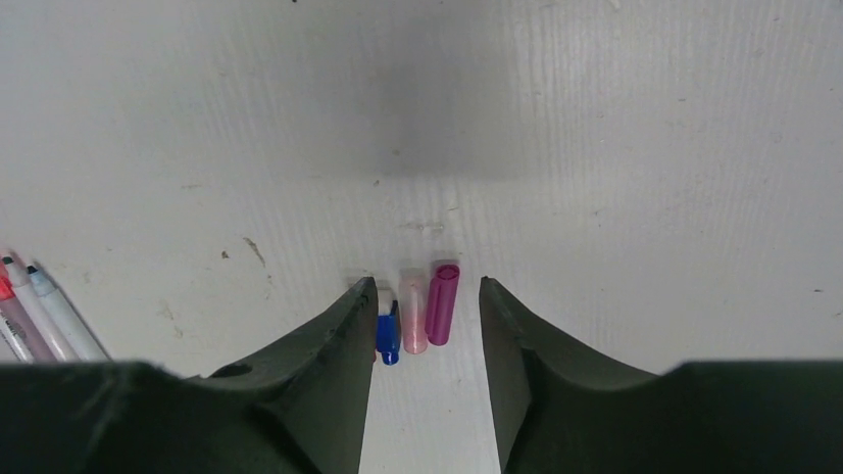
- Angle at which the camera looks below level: 63°
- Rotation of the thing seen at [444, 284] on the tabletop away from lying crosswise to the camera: 84°
